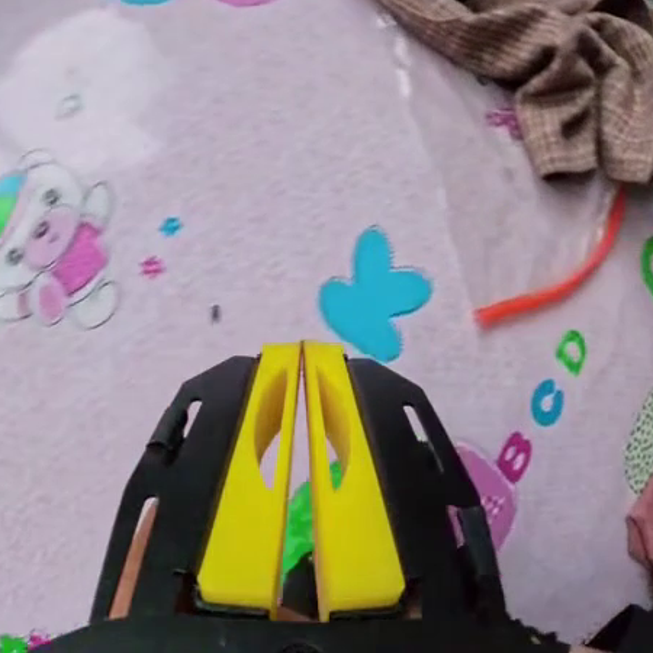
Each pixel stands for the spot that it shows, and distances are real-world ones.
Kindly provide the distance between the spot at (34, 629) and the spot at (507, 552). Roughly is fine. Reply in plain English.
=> My estimate is 412 mm.
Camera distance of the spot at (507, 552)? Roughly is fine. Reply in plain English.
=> Approximately 326 mm.
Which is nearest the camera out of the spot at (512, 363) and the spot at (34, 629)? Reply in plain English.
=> The spot at (34, 629) is the nearer one.
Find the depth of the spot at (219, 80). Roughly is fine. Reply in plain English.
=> About 301 mm from the camera.
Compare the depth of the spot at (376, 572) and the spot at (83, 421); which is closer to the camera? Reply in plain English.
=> The spot at (376, 572), by the look of it.
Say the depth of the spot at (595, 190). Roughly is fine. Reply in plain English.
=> 389 mm.
